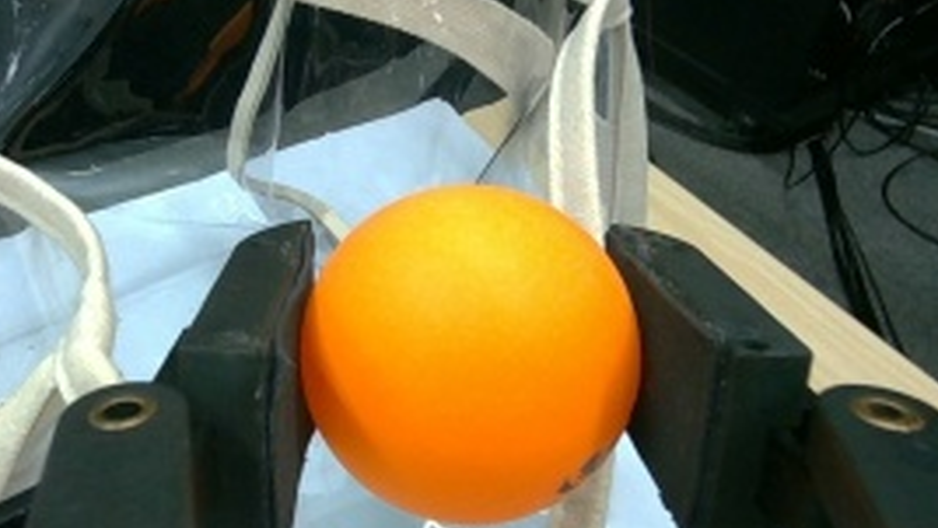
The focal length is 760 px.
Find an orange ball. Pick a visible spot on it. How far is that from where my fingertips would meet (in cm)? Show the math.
Where the fingertips would meet: pixel (457, 298), depth ≈ 11.2 cm
Orange ball: pixel (467, 323), depth ≈ 8.1 cm
Forward = object depth − fingertip depth = 8.1 − 11.2 = -3.1 cm
Right of the fingertips ≈ -0.1 cm
Down from the fingertips ≈ 0.0 cm
Total distance = √(forward² + right² + down²) = √((-3.1)² + (-0.1)² + 0.0²) = 3.1 cm
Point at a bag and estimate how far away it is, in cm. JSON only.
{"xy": [36, 75], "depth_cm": 27.0}
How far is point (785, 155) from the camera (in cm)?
148.9
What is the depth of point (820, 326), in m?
0.391
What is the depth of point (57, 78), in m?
0.276
